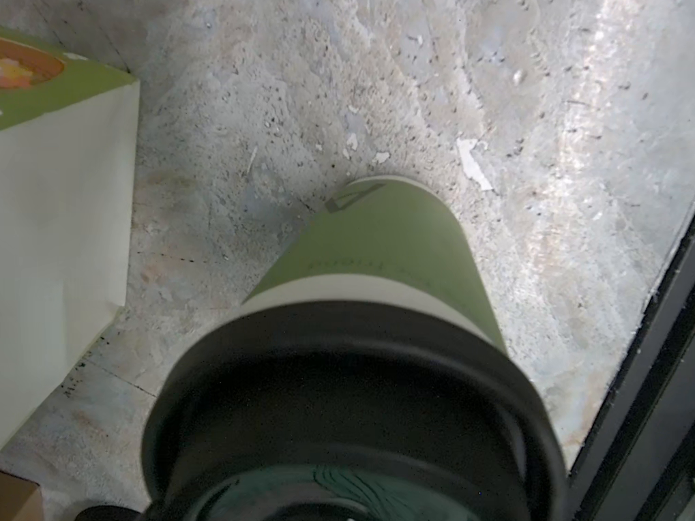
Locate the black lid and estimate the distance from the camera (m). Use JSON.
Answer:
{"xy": [346, 381], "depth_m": 0.074}

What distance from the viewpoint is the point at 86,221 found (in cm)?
16.8

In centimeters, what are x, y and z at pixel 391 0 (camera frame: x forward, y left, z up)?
(15.7, -1.5, 8.3)

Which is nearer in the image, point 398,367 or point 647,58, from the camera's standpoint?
point 398,367

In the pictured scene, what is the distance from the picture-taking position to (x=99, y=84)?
157 millimetres

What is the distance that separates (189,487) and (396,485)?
3.3cm

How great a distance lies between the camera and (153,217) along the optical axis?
206mm

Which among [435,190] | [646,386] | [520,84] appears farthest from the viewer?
[646,386]

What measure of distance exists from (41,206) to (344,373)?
0.386 feet

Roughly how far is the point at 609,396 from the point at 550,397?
2.6 cm

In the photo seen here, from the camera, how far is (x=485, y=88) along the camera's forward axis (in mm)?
167

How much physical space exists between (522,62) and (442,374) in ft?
0.416

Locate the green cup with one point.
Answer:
[382,253]

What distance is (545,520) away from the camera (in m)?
0.086

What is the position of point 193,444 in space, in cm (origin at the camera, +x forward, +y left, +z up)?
(7.8, 2.7, -3.0)

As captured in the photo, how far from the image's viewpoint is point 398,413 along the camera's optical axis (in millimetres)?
71

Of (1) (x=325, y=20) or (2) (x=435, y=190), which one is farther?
(2) (x=435, y=190)

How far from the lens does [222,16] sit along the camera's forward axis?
165mm

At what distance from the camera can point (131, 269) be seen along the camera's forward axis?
220 millimetres
